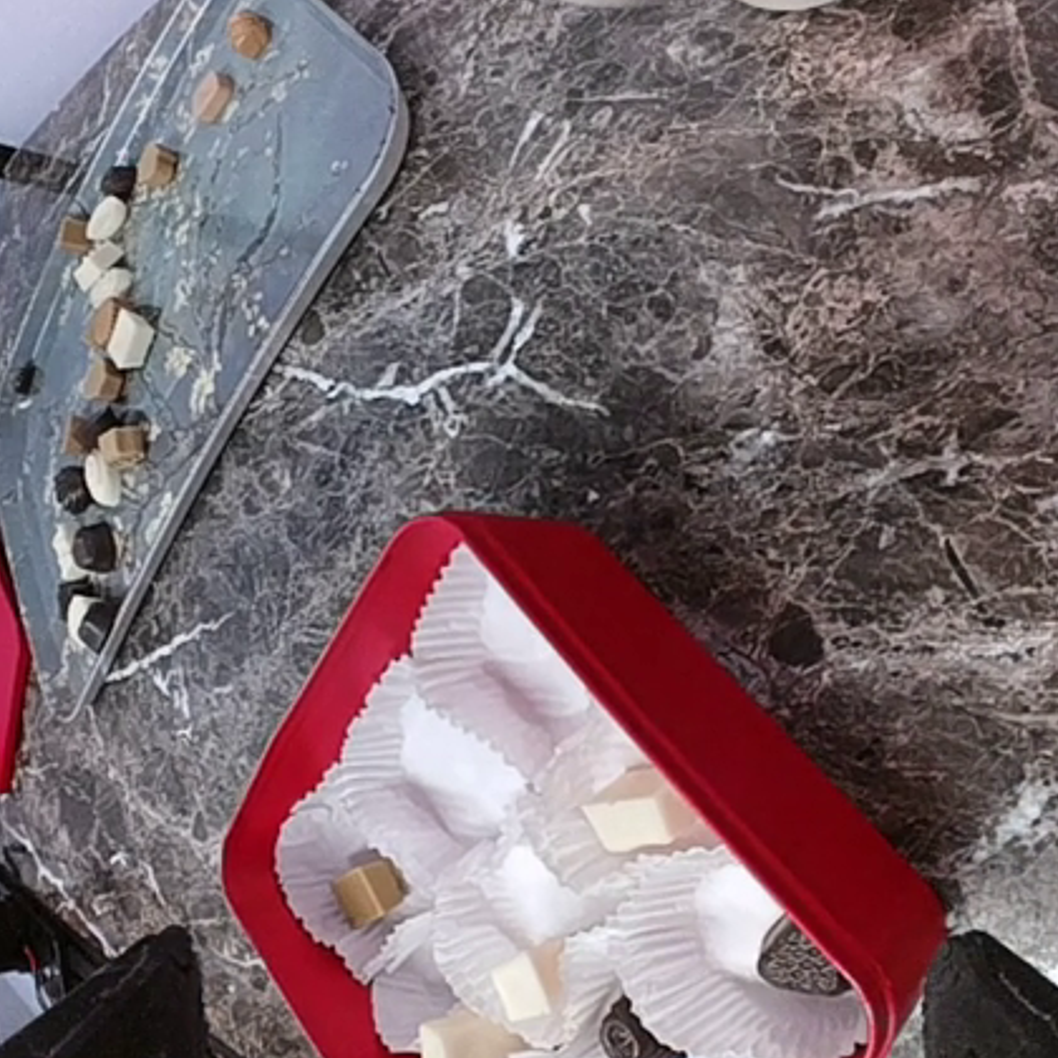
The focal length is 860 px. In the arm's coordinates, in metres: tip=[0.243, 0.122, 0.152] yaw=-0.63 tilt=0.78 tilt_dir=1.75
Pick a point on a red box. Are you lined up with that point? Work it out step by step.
Red box: at (850, 890)
Going straight down, the gripper lands at: (886, 782)
Error right in the picture: about 0.002 m
Error up in the picture: about -0.017 m
Picture right, in the arm's axes = (cos(yaw), sin(yaw)) = (cos(-0.63), sin(-0.63)) = (0.808, -0.589)
Picture up, in the arm's axes = (-sin(yaw), cos(yaw)) = (0.589, 0.808)
Move = error right * picture right + error up * picture up = 0.002 * (0.808, -0.589) + (-0.017) * (0.589, 0.808) = (-0.008, -0.015) m
Goal = tip + move = (0.243, 0.122) + (-0.008, -0.015) = (0.235, 0.107) m
Distance to move = sqrt((-0.008)^2 + (-0.015)^2) = 0.017 m
Lined up (within 0.02 m)? 0.017 < 0.02, so yes
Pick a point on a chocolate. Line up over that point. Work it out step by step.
Chocolate: at (631, 1046)
Going straight down, the gripper lands at: (886, 782)
Error right in the picture: about -0.069 m
Error up in the picture: about -0.086 m
Picture right, in the arm's axes = (cos(yaw), sin(yaw)) = (cos(-0.63), sin(-0.63)) = (0.808, -0.589)
Picture up, in the arm's axes = (-sin(yaw), cos(yaw)) = (0.589, 0.808)
Move = error right * picture right + error up * picture up = -0.069 * (0.808, -0.589) + (-0.086) * (0.589, 0.808) = (-0.106, -0.029) m
Goal = tip + move = (0.243, 0.122) + (-0.106, -0.029) = (0.137, 0.093) m
Distance to move = sqrt((-0.106)^2 + (-0.029)^2) = 0.110 m
Lined up before moving (within 0.02 m)? 0.110 >= 0.02, so no
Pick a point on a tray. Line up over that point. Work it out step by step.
Tray: at (235, 248)
Going straight down, the gripper lands at: (886, 782)
Error right in the picture: about -0.298 m
Error up in the picture: about 0.227 m
Picture right, in the arm's axes = (cos(yaw), sin(yaw)) = (cos(-0.63), sin(-0.63)) = (0.808, -0.589)
Picture up, in the arm's axes = (-sin(yaw), cos(yaw)) = (0.589, 0.808)
Move = error right * picture right + error up * picture up = -0.298 * (0.808, -0.589) + 0.227 * (0.589, 0.808) = (-0.107, 0.359) m
Goal = tip + move = (0.243, 0.122) + (-0.107, 0.359) = (0.136, 0.481) m
Distance to move = sqrt((-0.107)^2 + 0.359^2) = 0.375 m
Lined up before moving (within 0.02 m)? 0.375 >= 0.02, so no
